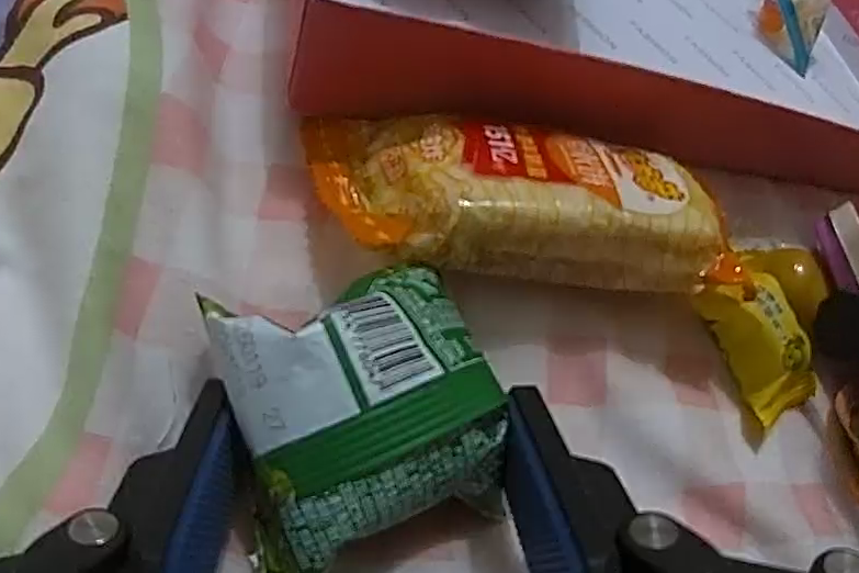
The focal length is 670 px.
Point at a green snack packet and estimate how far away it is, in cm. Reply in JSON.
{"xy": [372, 411], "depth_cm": 10.1}
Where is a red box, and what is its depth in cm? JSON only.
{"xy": [403, 24], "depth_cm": 13.9}
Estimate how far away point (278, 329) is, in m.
0.108
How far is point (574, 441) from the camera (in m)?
0.131
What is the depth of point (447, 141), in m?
0.143
